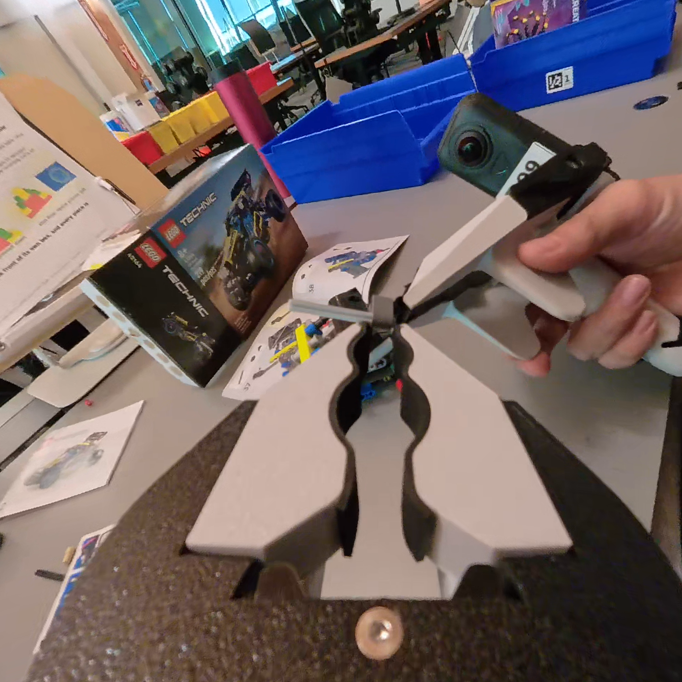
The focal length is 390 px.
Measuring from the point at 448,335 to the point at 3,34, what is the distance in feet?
26.504

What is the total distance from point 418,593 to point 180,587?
166 millimetres

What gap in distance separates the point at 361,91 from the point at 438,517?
81.5 cm

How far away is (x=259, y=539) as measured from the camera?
0.065 m

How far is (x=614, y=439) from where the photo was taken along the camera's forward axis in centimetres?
19.3

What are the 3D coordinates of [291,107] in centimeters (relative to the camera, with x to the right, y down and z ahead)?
(-57.6, -295.8, 526.2)

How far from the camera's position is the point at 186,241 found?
0.394 meters

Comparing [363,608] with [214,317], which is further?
[214,317]

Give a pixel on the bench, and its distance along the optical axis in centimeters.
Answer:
(570, 406), 21.9 centimeters

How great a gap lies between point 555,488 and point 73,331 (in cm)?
113.8

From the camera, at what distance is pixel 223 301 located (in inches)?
16.66

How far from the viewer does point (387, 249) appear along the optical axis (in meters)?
0.452

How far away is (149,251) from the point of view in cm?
36.4

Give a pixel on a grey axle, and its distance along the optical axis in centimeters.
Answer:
(336, 311), 14.8 centimeters

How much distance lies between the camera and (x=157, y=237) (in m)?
0.370

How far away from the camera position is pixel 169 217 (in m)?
0.381

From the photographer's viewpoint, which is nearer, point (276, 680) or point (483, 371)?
point (276, 680)

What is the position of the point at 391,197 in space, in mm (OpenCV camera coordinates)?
(79, -207, 574)

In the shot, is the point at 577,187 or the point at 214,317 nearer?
the point at 577,187
